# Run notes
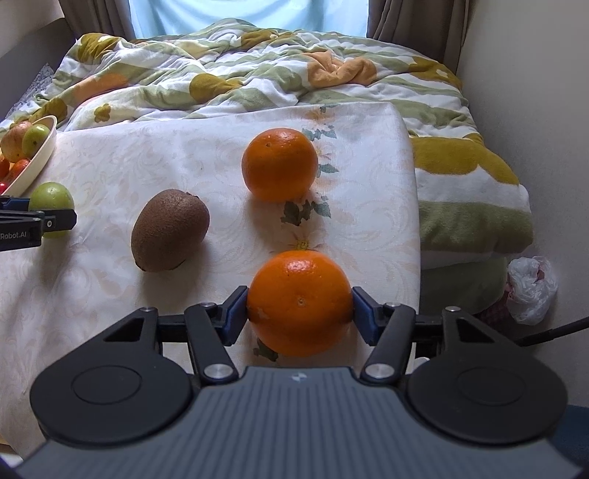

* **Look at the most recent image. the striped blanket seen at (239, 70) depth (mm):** 727
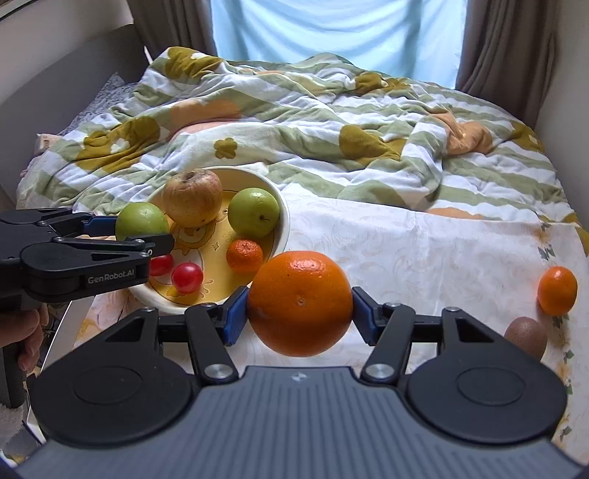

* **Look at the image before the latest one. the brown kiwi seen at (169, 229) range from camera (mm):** 158
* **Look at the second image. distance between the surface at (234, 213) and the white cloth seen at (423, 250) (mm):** 206
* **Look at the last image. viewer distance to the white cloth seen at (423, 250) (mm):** 280
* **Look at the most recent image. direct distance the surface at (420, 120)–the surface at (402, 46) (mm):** 711
